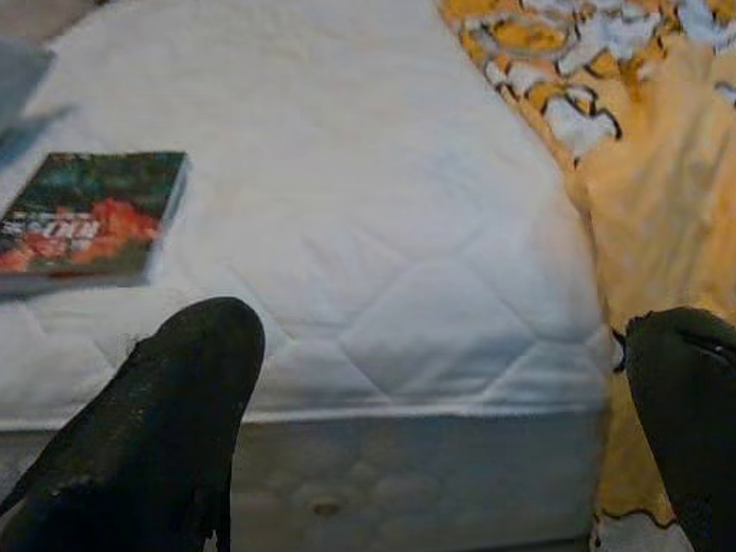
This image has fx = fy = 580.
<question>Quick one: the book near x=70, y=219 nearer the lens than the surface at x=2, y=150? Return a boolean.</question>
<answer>true</answer>
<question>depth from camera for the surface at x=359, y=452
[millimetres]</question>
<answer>485 mm</answer>
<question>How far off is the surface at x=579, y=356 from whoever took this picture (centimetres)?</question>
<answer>44.5 cm</answer>
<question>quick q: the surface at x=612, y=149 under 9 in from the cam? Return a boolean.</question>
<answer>false</answer>
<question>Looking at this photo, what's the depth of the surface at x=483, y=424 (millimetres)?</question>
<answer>471 mm</answer>
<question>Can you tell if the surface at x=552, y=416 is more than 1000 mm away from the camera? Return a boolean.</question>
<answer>false</answer>
